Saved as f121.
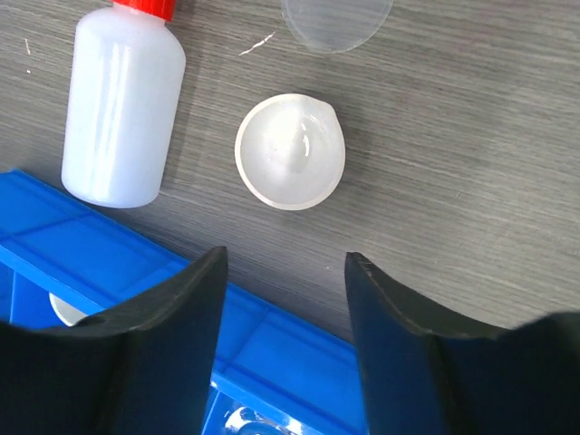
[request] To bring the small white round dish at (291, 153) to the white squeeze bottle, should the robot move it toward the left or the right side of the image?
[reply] left
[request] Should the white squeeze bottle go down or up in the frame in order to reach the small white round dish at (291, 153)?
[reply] down
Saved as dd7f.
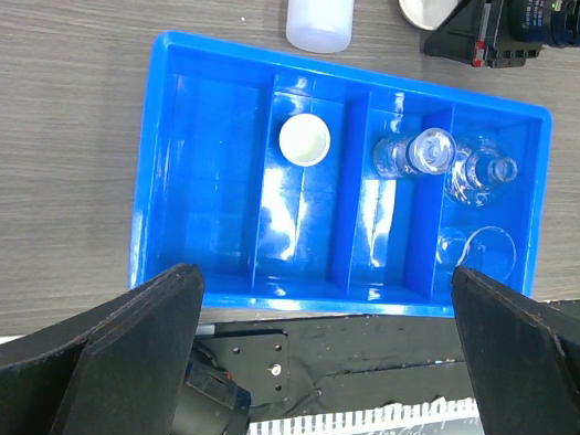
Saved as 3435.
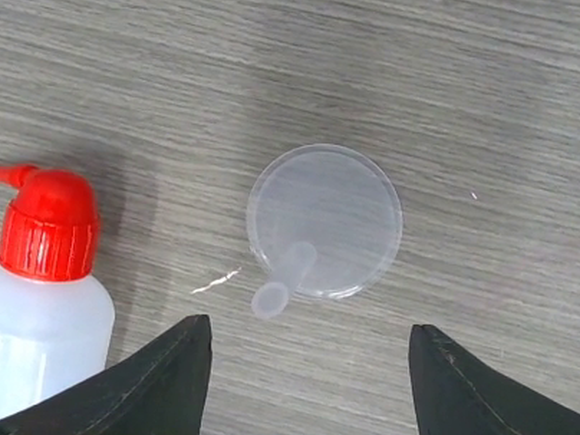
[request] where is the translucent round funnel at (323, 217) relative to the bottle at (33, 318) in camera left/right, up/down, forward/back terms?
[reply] right: 10.6 centimeters, up: 3.9 centimeters, forward: 2.5 centimeters
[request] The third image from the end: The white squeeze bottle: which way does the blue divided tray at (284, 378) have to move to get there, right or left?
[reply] left
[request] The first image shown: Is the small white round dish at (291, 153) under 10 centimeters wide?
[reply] yes
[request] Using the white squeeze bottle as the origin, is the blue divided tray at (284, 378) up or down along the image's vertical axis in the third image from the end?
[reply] down
